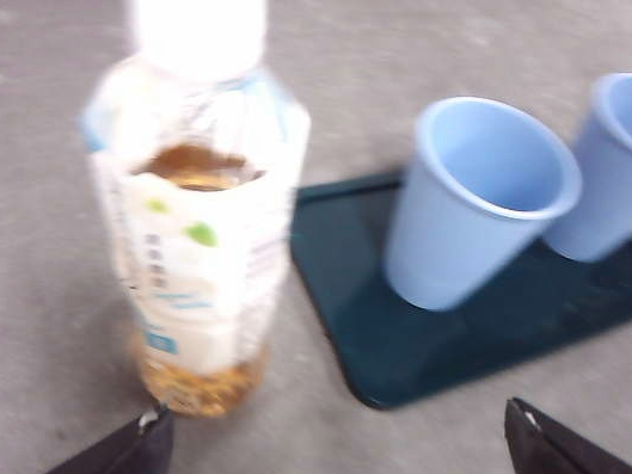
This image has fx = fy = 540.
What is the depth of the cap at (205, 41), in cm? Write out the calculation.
True size ~ 3.1 cm
Opposite edges: (134, 41), (263, 41)
Size in the image = 263 - 134 = 129 px
Depth = focal length * true size / size in the image = 540 * 3.1 / 129 = 13.0 cm
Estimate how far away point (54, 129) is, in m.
0.370
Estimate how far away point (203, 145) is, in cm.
14.6
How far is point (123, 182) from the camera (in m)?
0.149
